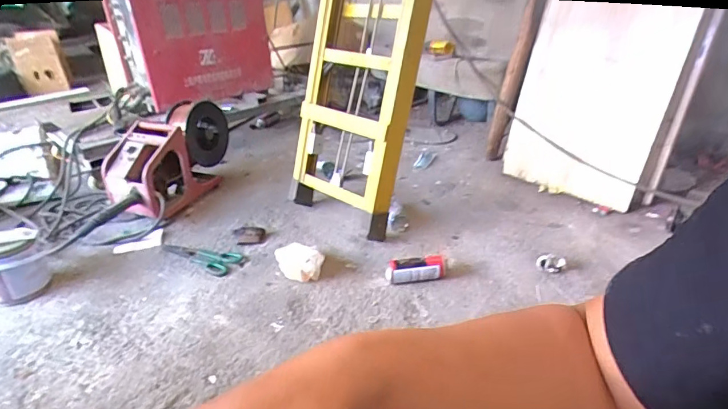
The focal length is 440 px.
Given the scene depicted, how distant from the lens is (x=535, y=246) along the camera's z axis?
1394 millimetres

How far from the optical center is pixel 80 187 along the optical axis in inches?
74.47

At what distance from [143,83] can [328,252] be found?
1.40 metres

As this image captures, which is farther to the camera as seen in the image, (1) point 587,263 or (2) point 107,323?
(1) point 587,263

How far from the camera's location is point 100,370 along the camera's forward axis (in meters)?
1.02

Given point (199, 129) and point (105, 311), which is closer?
point (105, 311)

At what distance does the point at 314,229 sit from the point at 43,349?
2.759 ft

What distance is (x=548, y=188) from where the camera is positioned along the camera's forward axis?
5.774 ft

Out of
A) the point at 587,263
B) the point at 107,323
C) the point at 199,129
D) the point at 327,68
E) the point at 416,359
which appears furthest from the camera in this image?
the point at 199,129

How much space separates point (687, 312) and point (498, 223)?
4.305ft

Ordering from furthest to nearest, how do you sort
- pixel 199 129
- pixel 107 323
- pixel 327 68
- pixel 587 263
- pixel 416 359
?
1. pixel 199 129
2. pixel 327 68
3. pixel 587 263
4. pixel 107 323
5. pixel 416 359

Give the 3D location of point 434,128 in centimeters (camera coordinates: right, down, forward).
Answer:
(37.3, -40.0, 234.6)

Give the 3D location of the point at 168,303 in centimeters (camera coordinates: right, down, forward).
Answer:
(-54.4, 27.6, 123.4)

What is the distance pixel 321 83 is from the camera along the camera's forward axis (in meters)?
1.49

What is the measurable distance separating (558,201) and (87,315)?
5.183 feet

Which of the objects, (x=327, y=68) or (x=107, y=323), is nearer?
(x=107, y=323)

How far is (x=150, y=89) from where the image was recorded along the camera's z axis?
207.2 cm

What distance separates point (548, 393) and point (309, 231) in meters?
1.38

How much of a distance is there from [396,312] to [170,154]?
1.03 m

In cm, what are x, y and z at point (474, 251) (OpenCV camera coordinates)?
(34.2, 14.7, 138.2)

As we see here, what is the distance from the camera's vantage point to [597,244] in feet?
4.66

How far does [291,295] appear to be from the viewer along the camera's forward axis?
48.58 inches

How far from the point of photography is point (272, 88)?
263.4 centimetres
